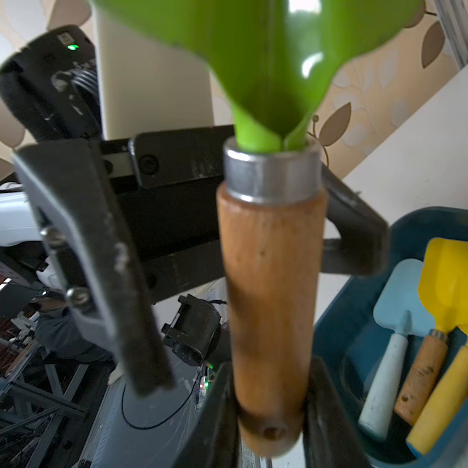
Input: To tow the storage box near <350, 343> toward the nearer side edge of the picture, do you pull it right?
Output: yes
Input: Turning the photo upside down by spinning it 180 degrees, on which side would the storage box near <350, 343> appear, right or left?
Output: left
